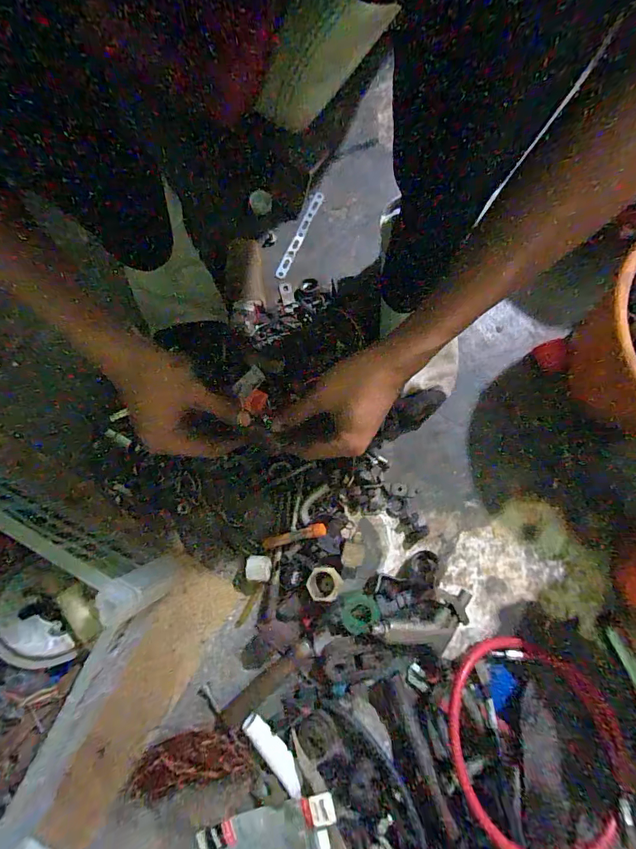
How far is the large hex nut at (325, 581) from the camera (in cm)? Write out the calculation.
Opposite edges: (306, 584), (343, 584)
Actual size ≈ 4.2 cm
Size in the image = 343 - 306 = 37 px
Focal length ≈ 390 px
Depth = focal length * actual size / size in the image = 390 * 4.2 / 37 = 44.3 cm
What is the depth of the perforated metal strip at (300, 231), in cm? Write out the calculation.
Opposite edges: (319, 192), (277, 280)
Actual size ≈ 13.5 cm
Size in the image = sqrt((319 - 277)^2 + (280 - 192)^2) = 98 px
Depth = focal length * actual size / size in the image = 390 * 13.5 / 98 = 53.7 cm
